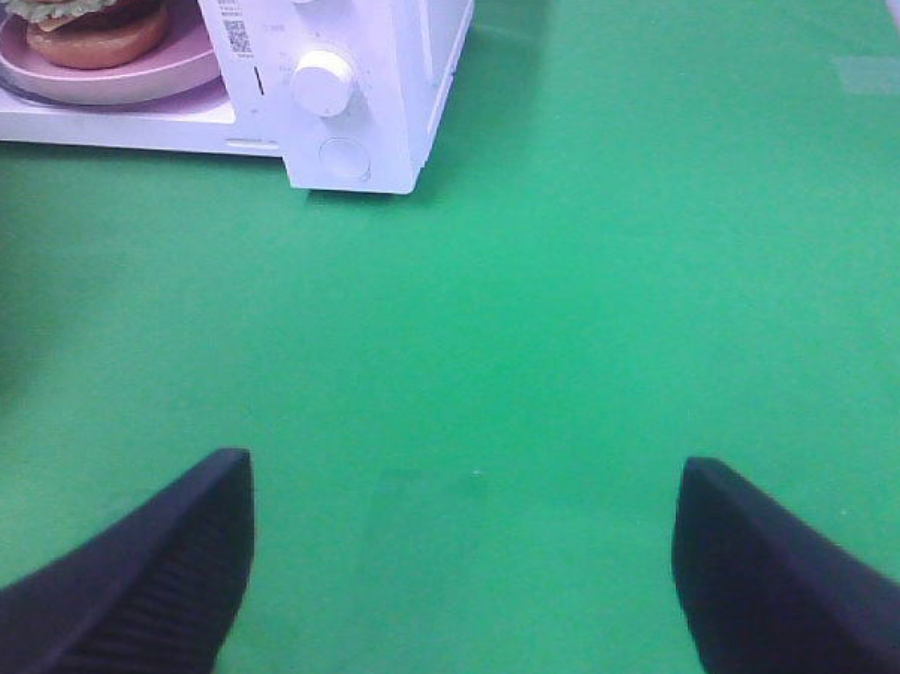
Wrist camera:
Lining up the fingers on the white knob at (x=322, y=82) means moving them 8 cm to the left and 4 cm up.
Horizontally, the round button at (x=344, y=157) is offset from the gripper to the left.
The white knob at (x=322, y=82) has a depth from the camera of 45 cm.
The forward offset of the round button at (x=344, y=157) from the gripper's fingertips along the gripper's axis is 41 cm.
